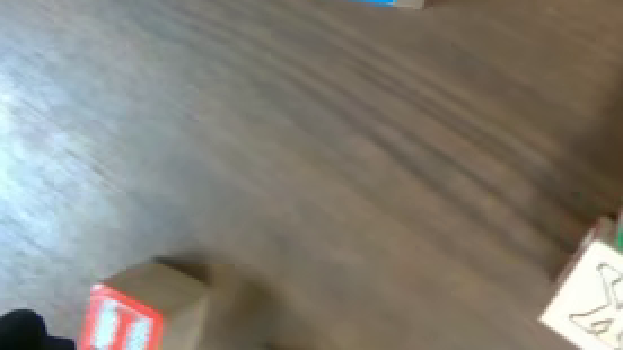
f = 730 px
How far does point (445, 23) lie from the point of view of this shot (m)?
0.237 metres

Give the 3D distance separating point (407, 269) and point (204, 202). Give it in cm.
8.3 centimetres

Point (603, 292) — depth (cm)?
20.1 centimetres

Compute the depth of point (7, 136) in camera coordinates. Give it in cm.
32.5 centimetres

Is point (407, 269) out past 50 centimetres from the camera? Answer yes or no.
no

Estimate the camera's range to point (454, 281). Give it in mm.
252 millimetres

